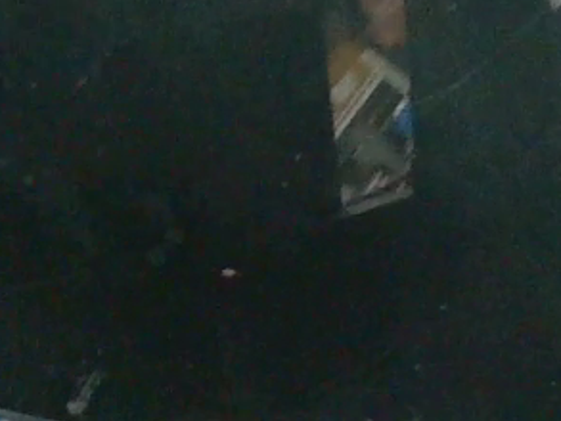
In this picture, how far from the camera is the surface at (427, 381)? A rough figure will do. Around 10 centimetres
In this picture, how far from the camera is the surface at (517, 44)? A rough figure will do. Around 8 centimetres
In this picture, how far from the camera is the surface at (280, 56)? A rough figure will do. Around 8 centimetres
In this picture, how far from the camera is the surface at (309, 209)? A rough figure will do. Around 8 centimetres
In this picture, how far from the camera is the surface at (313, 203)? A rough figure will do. Around 8 centimetres
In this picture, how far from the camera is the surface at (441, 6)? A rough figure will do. Around 8 centimetres
